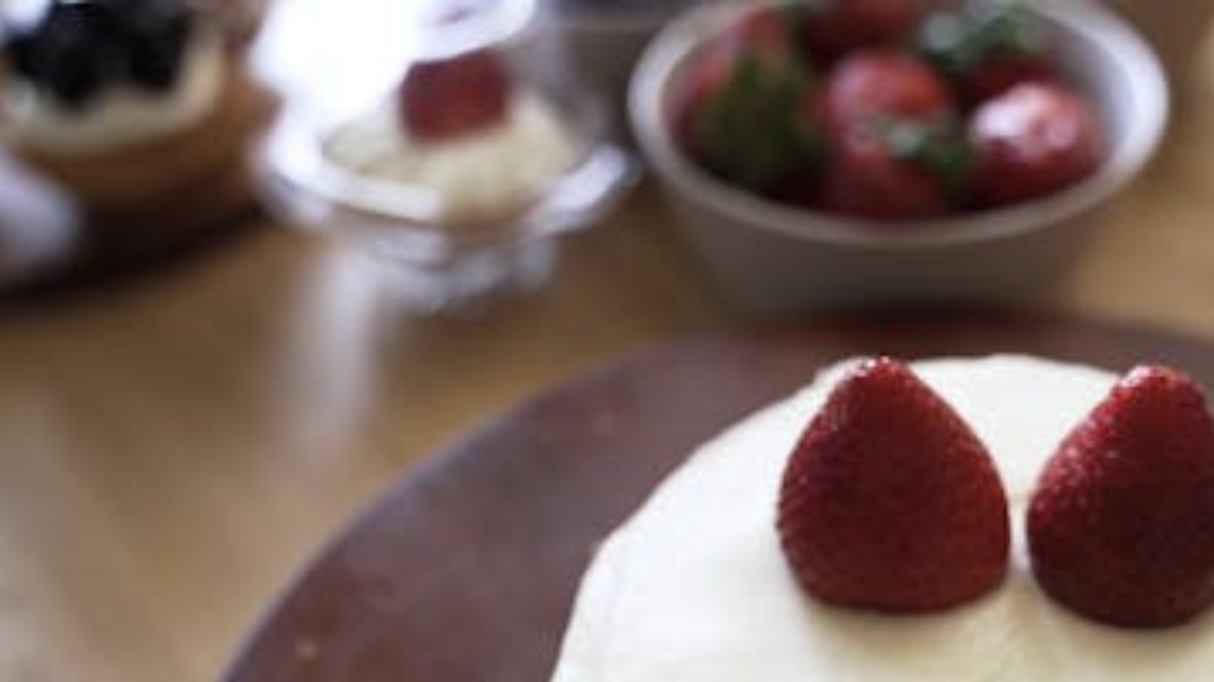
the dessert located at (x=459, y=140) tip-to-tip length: 5.7 cm
